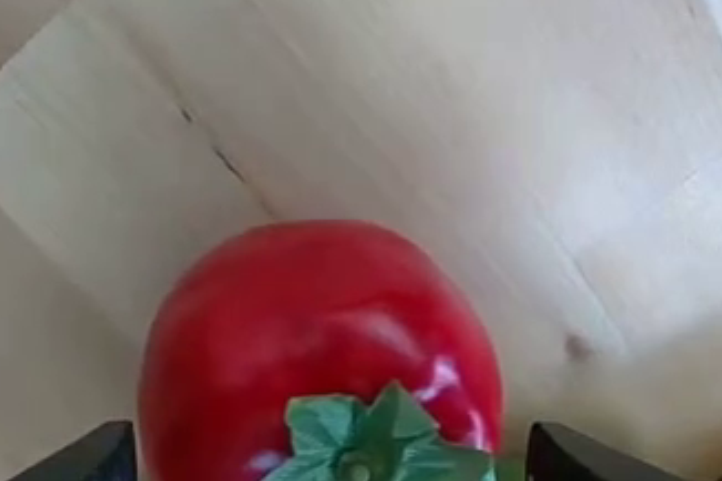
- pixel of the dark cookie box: not in the image
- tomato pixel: column 320, row 424
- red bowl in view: N
